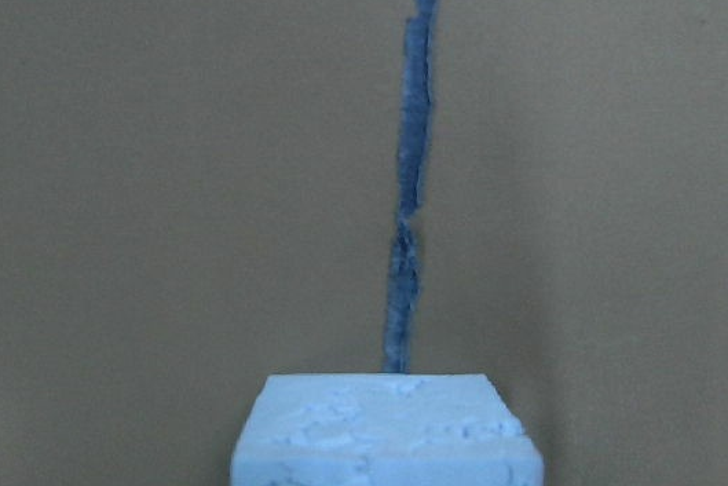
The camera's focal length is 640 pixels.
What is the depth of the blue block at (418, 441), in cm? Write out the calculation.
True size ~ 6.1 cm
Opposite edges: (238, 441), (530, 441)
Size in the image = 530 - 238 = 292 px
Depth = focal length * true size / size in the image = 640 * 6.1 / 292 = 13.4 cm
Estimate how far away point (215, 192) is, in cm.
18.7
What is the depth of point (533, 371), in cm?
18.7
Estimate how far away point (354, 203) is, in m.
0.187
